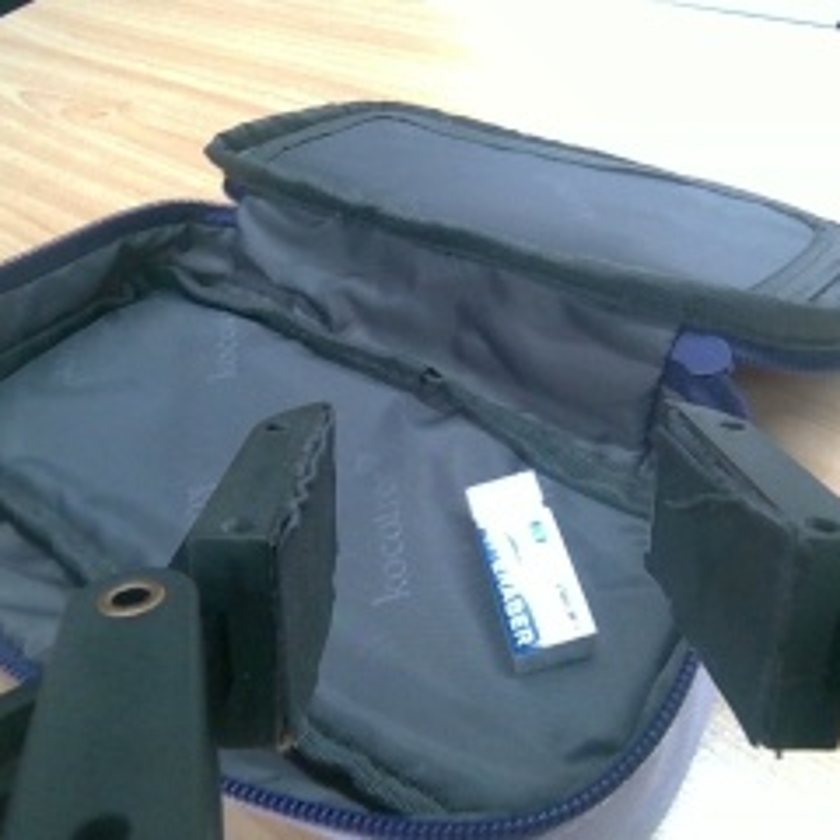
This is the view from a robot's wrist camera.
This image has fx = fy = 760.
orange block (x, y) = Not found
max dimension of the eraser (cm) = 4.4
